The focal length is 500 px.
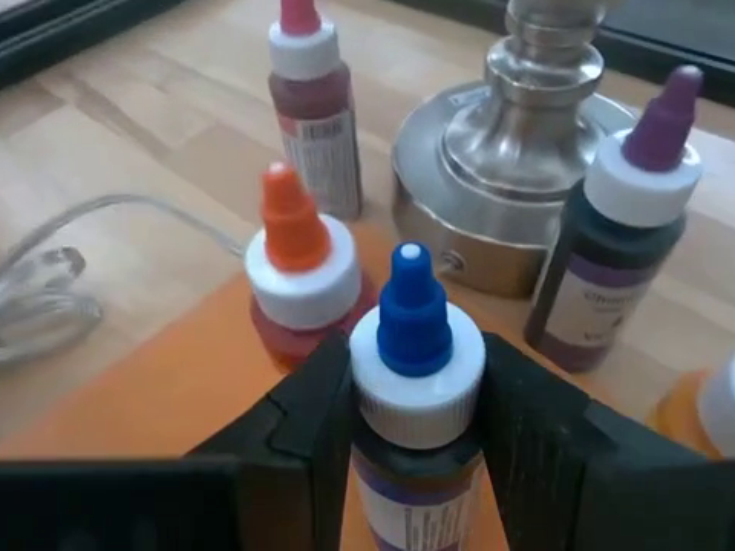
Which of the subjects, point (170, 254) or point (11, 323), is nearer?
point (11, 323)

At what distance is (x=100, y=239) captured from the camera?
0.27 meters

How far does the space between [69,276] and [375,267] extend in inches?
5.50

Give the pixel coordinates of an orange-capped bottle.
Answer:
(296, 253)

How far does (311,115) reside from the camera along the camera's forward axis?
206mm

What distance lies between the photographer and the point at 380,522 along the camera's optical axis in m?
0.12

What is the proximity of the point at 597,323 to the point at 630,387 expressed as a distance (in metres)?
0.04

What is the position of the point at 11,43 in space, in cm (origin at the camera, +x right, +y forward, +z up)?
(-26.2, 36.8, 17.1)

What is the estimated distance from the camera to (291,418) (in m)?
0.07

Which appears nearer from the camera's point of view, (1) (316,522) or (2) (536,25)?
(1) (316,522)

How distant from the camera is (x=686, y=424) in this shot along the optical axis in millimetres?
104

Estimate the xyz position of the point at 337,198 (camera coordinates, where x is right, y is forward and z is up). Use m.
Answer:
(-0.014, 0.241, 0.037)

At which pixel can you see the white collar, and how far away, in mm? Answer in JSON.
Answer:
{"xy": [414, 387], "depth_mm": 89}

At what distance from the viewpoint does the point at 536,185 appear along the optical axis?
0.21 m

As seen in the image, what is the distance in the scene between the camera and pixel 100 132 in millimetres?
325

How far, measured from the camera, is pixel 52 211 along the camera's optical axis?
282 millimetres

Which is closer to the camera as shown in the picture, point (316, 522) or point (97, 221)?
point (316, 522)

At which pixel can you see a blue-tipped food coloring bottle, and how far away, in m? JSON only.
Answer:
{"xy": [414, 345], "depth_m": 0.087}

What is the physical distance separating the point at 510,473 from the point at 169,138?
0.30m

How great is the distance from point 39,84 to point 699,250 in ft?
1.45
